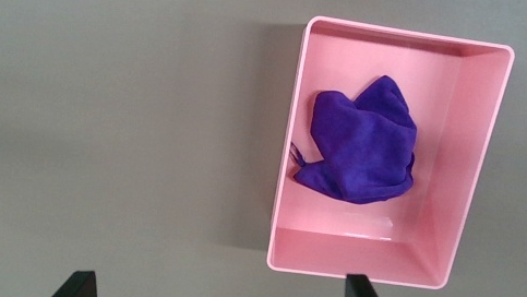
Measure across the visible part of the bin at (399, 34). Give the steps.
Actual span ~ 25.2 cm
Edge pixels: (286, 140), (479, 172)
Apparent span = sqrt((479 - 286)**2 + (172 - 140)**2) = 196 px
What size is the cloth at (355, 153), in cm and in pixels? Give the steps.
Actual span ~ 15.0 cm
Edge pixels: (352, 202), (360, 94)
Apparent span = sqrt((360 - 352)**2 + (202 - 94)**2) = 108 px
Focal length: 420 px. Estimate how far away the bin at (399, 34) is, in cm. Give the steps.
Depth = focal length * actual span / apparent span = 420 * 25.2 / 196 = 54.0 cm
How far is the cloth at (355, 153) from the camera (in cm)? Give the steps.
Depth = focal length * actual span / apparent span = 420 * 15.0 / 108 = 58.3 cm
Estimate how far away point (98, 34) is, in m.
0.562
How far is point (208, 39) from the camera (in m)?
0.567
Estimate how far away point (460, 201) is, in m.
0.546
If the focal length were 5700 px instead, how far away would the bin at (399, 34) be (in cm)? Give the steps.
Depth = focal length * actual span / apparent span = 5700 * 25.2 / 196 = 732.9 cm
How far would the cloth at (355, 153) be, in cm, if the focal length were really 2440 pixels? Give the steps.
Depth = focal length * actual span / apparent span = 2440 * 15.0 / 108 = 338.9 cm
